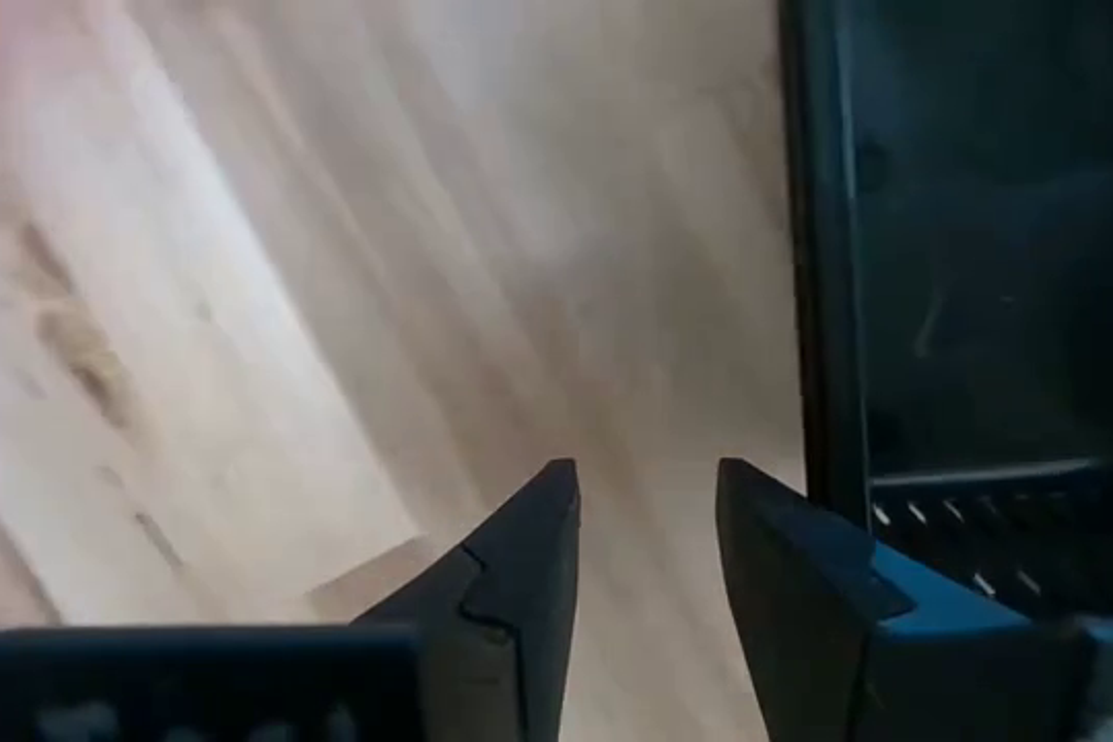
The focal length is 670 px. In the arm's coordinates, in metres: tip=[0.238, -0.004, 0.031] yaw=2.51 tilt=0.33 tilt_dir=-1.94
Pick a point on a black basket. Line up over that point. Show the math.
Black basket: pixel (1013, 271)
Going straight down, the gripper lands at: (654, 446)
Gap right in the image ≈ 0.078 m
Gap up in the image ≈ 0.039 m
Image right, in the arm's axes = (cos(yaw), sin(yaw)) = (cos(2.51), sin(2.51)) = (-0.807, 0.590)
Image up, in the arm's axes = (-sin(yaw), cos(yaw)) = (-0.590, -0.807)
Move = gap right × image right + gap up × image up = 0.078 × (-0.807, 0.590) + 0.039 × (-0.590, -0.807) = (-0.086, 0.015) m
Goal = tip + move = (0.238, -0.004) + (-0.086, 0.015) = (0.152, 0.011) m
Distance to move = √((-0.086)² + 0.015²) = 0.087 m
Already lined up (within 0.02 m)? 0.087 ≥ 0.02, so no
